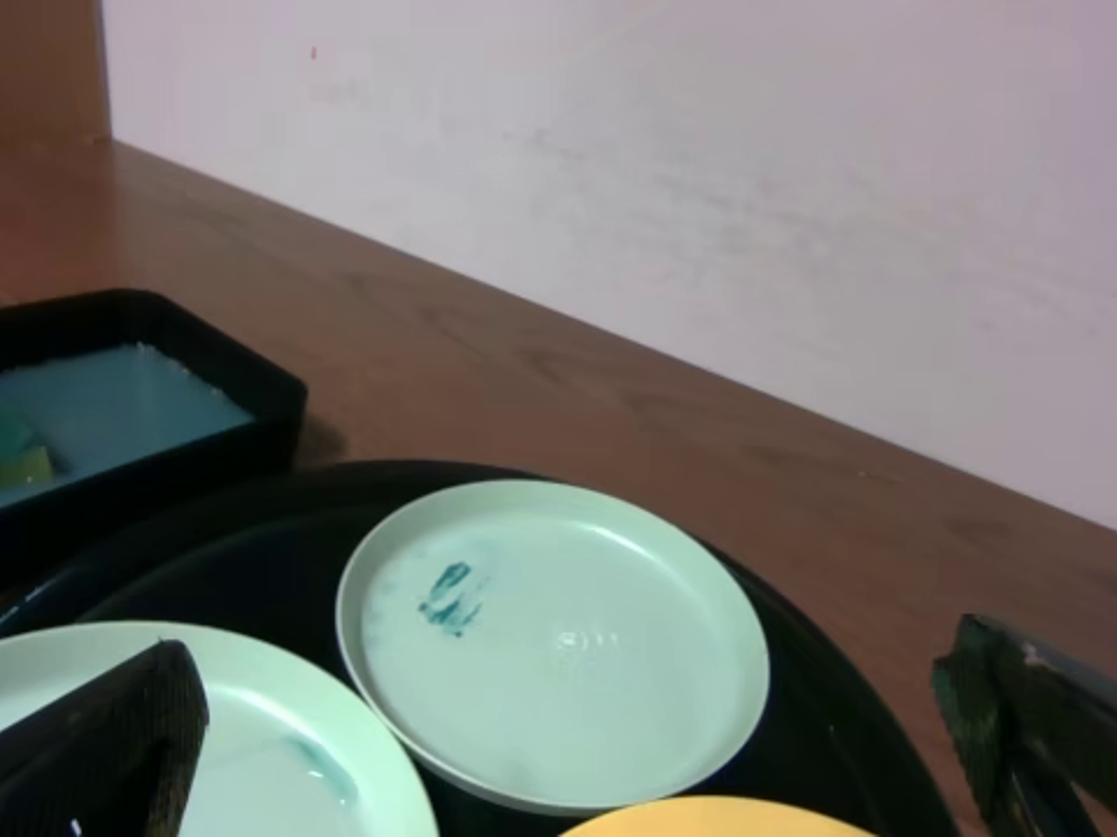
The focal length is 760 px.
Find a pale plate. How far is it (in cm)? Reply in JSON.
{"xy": [550, 638], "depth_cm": 33.7}
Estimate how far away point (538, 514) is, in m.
0.403
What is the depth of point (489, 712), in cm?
29.7
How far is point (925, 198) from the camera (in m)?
0.524
